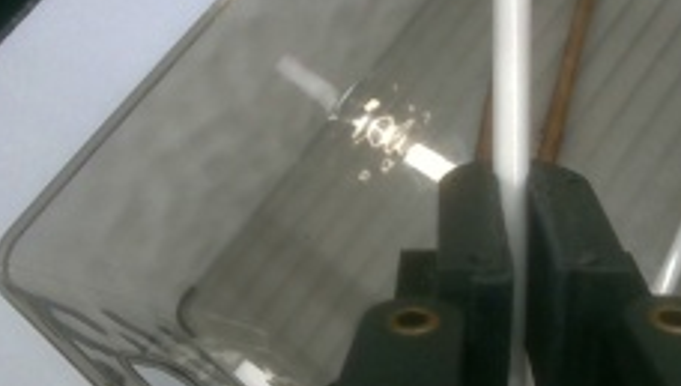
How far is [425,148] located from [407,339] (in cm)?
16.6

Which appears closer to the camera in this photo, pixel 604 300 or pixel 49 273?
pixel 604 300

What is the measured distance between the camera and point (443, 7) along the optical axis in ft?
0.810

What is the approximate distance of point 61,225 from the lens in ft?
0.611

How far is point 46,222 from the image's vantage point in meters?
0.182

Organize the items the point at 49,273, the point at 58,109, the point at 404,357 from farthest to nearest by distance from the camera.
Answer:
the point at 58,109 > the point at 49,273 > the point at 404,357

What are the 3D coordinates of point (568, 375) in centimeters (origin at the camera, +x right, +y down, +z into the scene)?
(2.7, 2.2, 7.4)

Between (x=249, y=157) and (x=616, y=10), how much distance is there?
0.141 meters

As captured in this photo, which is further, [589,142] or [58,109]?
[58,109]

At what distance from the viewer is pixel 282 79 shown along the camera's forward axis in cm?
22.0

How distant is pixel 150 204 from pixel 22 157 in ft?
0.378

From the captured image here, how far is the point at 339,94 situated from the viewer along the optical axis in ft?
0.802

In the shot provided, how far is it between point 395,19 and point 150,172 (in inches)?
4.16

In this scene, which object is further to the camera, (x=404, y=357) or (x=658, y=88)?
(x=658, y=88)

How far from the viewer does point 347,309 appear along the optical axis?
0.721 feet

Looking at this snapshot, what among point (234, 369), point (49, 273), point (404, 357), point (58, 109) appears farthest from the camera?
point (58, 109)

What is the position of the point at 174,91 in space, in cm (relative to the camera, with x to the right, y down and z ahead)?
(-4.5, -2.9, 19.0)

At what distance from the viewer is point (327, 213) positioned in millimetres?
234

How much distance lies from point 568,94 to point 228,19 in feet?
0.374

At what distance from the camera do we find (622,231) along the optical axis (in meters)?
0.195

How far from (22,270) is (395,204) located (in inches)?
4.32

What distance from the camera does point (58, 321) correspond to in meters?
0.170

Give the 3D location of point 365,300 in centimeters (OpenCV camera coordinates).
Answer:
(0.9, 3.5, 21.9)
